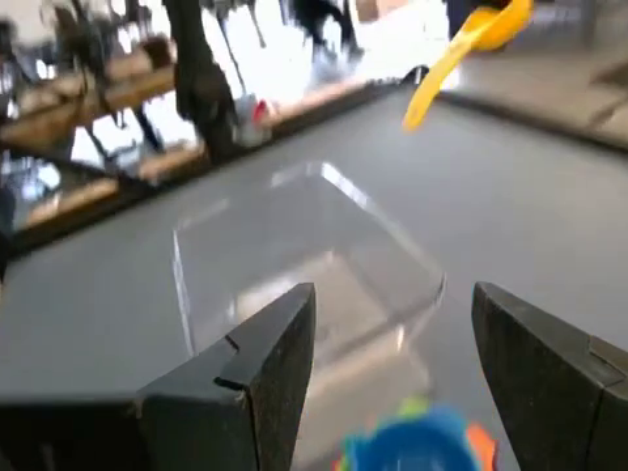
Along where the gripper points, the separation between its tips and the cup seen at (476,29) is 24.0 cm.
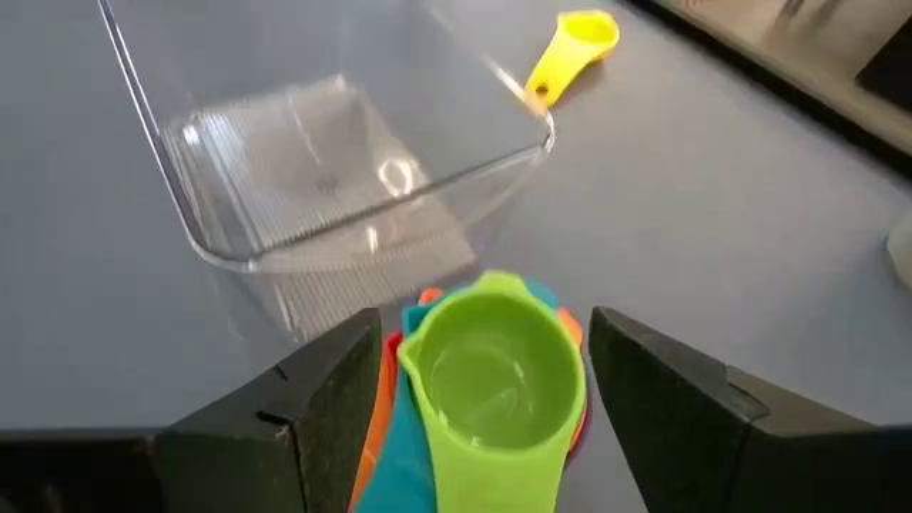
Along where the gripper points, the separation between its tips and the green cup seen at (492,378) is 6.8 cm.
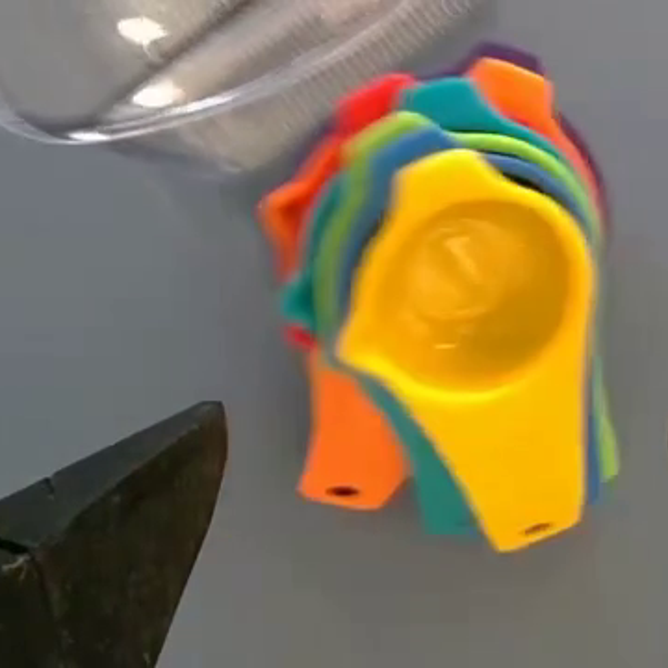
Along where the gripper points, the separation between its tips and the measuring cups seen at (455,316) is 3.6 cm.
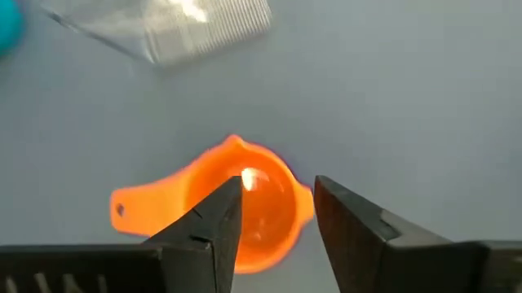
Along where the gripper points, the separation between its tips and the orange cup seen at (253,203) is 6.1 cm.
